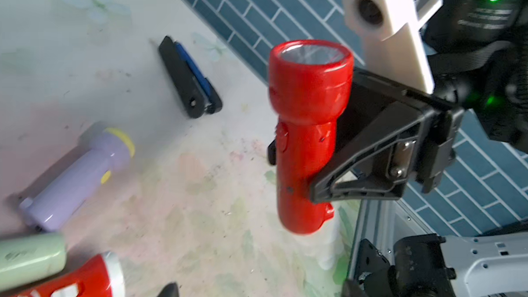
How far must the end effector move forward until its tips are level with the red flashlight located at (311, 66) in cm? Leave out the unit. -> 8.0
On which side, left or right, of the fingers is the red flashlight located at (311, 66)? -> right
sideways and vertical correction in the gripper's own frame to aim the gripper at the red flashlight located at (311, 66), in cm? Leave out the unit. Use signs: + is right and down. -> 2.6, -4.2
